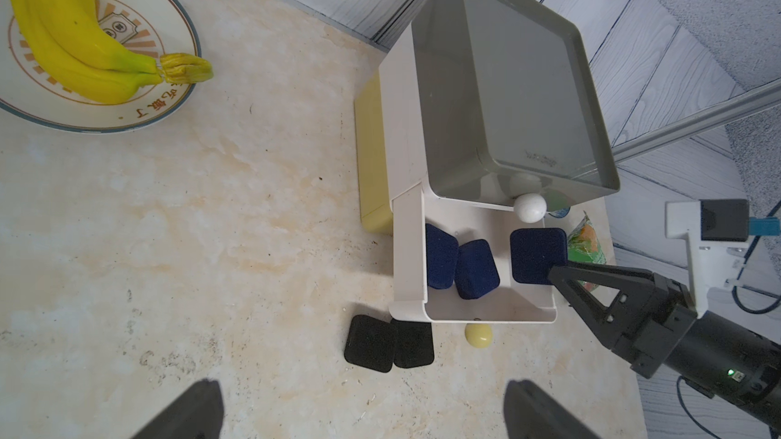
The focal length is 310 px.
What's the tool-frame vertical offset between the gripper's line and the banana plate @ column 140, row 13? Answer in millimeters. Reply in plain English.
The TCP, moving up or down in the tool frame to center on the banana plate, needs to go 119 mm up.
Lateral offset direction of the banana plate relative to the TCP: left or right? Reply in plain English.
With the gripper as reference, the banana plate sits to the left.
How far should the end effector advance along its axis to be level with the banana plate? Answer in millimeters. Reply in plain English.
Looking down the gripper's axis, the fingertips are behind the banana plate by 334 mm.
